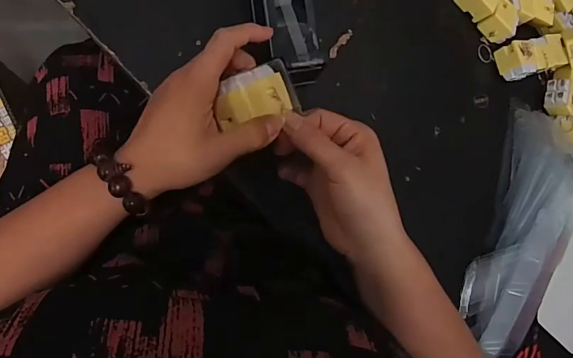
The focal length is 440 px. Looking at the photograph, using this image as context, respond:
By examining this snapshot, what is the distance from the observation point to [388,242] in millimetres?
315

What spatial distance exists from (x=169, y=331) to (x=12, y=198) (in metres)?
0.279

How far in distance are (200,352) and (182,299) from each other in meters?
0.041

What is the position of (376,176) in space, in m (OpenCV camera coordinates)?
(0.067, -0.001, 0.318)

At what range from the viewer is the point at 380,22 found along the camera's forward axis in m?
0.473

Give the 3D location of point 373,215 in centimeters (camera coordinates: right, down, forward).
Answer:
(6.3, 2.6, 31.0)

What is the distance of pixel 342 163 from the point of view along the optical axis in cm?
31.0

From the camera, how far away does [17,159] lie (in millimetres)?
396

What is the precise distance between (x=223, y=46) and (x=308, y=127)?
0.276 ft

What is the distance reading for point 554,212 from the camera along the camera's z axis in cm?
49.5

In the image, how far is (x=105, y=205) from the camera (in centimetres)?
30.0

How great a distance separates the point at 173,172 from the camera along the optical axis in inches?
11.71

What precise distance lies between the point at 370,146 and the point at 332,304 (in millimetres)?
118

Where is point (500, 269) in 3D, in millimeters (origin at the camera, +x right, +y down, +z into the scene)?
(267, 114, 484)

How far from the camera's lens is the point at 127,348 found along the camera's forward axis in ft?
0.676

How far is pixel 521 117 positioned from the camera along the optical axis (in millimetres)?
521
